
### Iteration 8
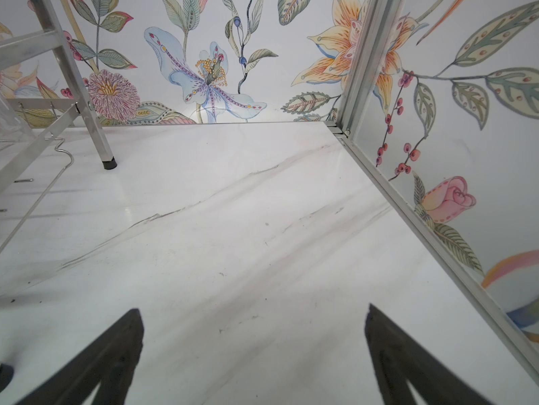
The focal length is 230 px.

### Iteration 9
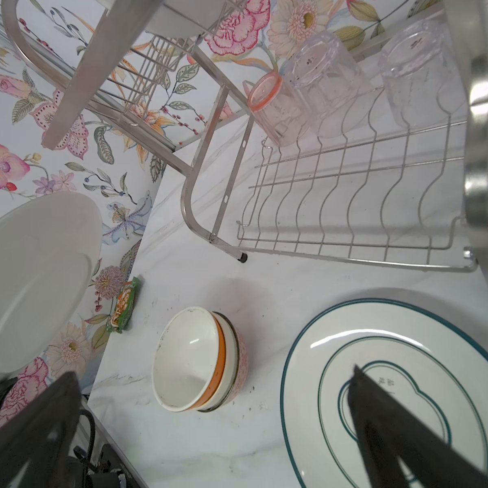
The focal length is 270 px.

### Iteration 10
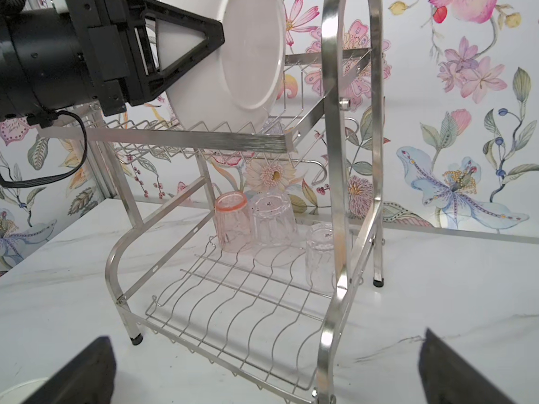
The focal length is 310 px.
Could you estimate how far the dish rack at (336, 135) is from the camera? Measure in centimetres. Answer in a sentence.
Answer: Looking through the camera, the dish rack at (336, 135) is about 23.7cm away.
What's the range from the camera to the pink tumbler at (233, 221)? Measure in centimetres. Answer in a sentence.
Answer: The distance from the camera to the pink tumbler at (233, 221) comes out to 51.6cm.
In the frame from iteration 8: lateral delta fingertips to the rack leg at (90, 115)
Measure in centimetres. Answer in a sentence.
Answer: With respect to the gripper tips, the lateral displacement of the rack leg at (90, 115) is 18.7cm left.
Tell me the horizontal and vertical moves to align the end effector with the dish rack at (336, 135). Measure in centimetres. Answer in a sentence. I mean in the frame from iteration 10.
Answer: In the plane normal to the approach direction, the tool must move to align with the dish rack at (336, 135) by 5.8cm right and 0.6cm up.
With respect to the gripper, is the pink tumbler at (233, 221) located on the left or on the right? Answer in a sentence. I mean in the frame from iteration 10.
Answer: Compared with the jaws, the pink tumbler at (233, 221) is off to the left.
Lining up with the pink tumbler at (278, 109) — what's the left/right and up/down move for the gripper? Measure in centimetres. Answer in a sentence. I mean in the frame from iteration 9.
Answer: The horizontal and vertical correction to target the pink tumbler at (278, 109) is 10.0cm right and 5.7cm up.
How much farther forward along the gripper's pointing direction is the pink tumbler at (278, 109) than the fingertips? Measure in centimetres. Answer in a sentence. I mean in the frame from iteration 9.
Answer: The pink tumbler at (278, 109) lies ahead of the gripper tips, along the gripper axis, by 35.1cm.
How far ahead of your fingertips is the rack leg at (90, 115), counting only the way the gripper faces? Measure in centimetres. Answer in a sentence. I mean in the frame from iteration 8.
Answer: Only counting the approach direction, the rack leg at (90, 115) is forward of the fingertip plane by 21.7cm.
